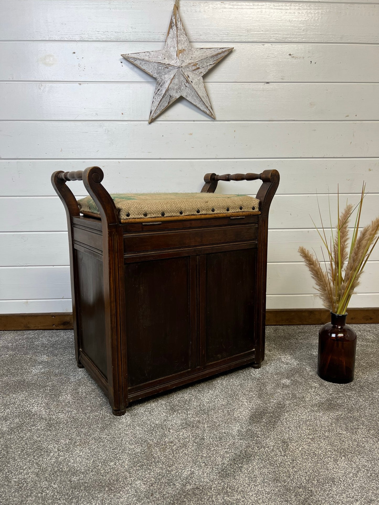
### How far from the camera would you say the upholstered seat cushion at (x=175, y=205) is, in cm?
It's about 138.6 centimeters away.

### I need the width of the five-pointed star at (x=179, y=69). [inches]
Around 15.3 inches, I'd say.

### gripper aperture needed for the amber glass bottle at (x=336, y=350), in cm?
About 10.6 centimeters across.

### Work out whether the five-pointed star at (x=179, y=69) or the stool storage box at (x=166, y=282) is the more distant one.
The five-pointed star is farther.

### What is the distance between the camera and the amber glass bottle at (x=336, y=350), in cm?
Depth: 152.4 centimeters.

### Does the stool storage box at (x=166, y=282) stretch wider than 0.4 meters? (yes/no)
Yes.

